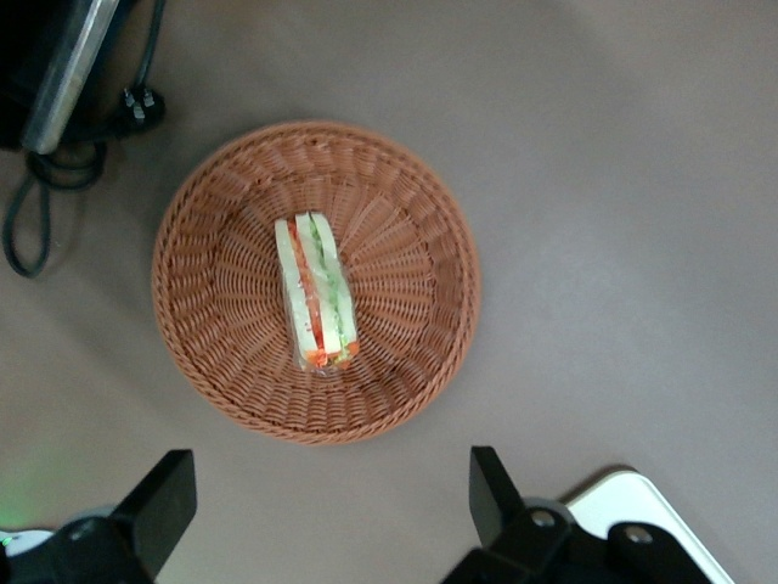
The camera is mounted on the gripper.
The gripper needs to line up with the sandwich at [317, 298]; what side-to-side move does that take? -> 5.1 centimetres left
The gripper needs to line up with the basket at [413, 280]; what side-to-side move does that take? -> 3.5 centimetres right
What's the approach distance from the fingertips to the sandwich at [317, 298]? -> approx. 24.8 centimetres
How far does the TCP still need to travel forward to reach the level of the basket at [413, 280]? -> approx. 30.7 centimetres
